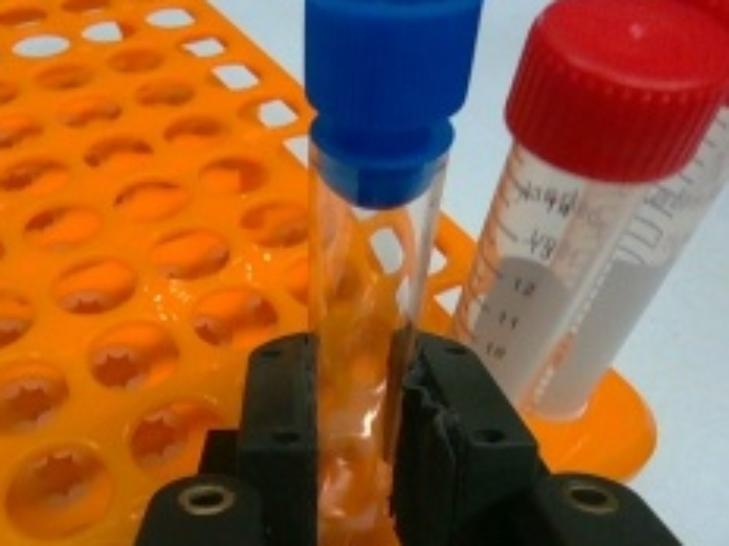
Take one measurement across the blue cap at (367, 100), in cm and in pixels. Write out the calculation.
Real span ≈ 1.4 cm
Endpoints: (312, 100), (463, 100)
Span in pixels = 463 - 312 = 151 px
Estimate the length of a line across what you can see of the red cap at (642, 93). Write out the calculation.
Real span ≈ 1.9 cm
Endpoints: (522, 55), (710, 115)
Span in pixels = sqrt((710 - 522)^2 + (115 - 55)^2) = 197 px
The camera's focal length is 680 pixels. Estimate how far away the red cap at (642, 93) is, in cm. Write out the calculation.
Distance from the camera = focal length * real span / span in pixels = 680 * 1.9 / 197 = 6.6 cm
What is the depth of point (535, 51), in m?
0.07
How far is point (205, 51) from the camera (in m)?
0.23
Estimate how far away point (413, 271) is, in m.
0.07
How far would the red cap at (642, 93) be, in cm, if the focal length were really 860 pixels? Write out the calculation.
Distance from the camera = focal length * real span / span in pixels = 860 * 1.9 / 197 = 8.3 cm
